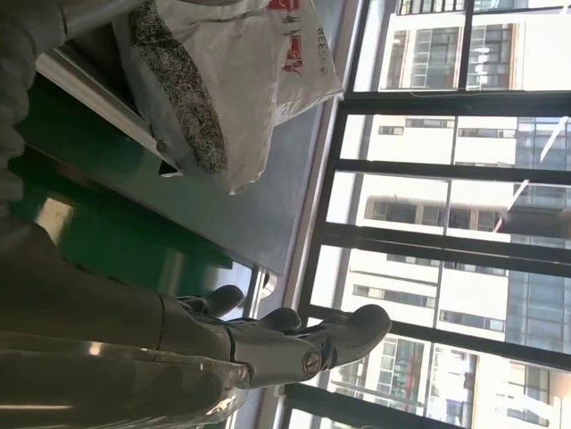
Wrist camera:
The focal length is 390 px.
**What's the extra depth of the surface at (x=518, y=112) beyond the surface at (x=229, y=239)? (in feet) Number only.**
7.5

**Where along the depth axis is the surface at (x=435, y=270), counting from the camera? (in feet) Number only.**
8.7

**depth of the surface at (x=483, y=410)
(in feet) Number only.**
7.4

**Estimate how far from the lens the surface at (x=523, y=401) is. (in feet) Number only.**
7.2

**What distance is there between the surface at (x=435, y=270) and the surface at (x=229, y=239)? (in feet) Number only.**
8.0

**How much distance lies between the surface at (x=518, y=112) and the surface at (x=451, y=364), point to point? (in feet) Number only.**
6.1

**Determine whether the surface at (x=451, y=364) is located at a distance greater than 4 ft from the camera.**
Yep.

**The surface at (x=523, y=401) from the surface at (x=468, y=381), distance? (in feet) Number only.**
1.0

